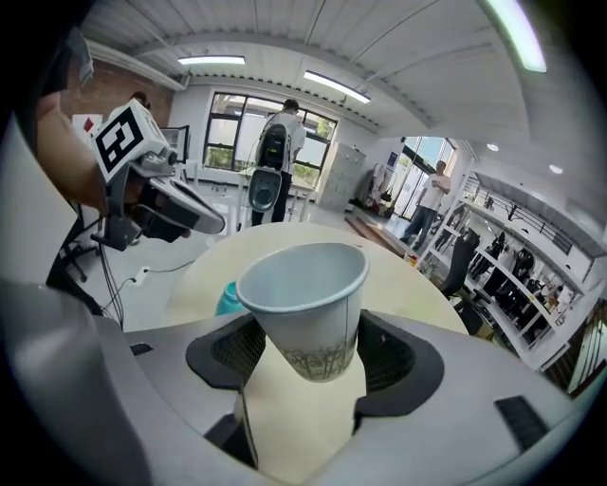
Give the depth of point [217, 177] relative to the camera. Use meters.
3.325
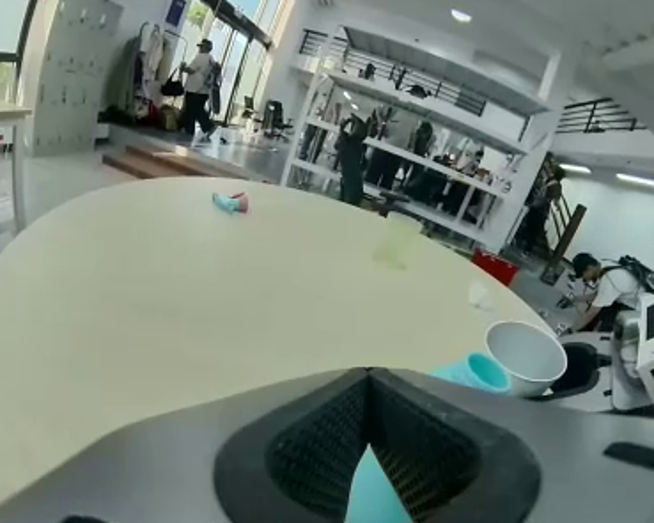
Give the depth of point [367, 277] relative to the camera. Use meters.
0.472
